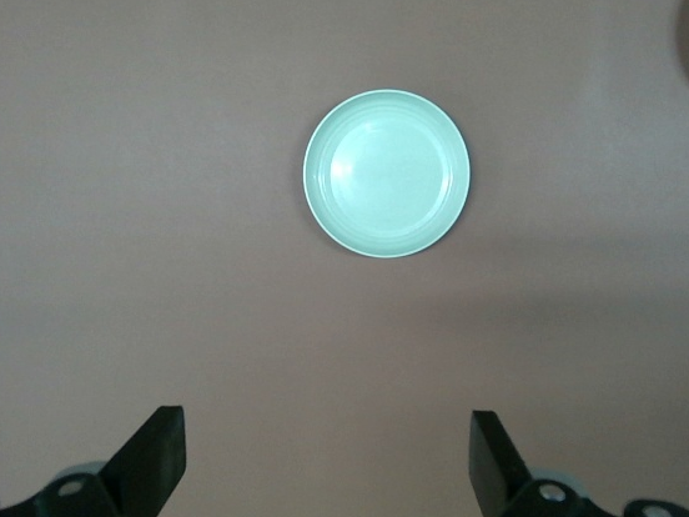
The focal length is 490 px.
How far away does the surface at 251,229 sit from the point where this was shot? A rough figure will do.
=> Roughly 0.62 meters
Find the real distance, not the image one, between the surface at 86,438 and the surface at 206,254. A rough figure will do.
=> Roughly 0.31 meters
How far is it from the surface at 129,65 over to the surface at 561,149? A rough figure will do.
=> Roughly 0.55 meters
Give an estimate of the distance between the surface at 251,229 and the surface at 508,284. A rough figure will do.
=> Roughly 0.34 meters
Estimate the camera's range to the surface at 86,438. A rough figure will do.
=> Roughly 0.67 meters
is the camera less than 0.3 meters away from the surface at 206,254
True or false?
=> False
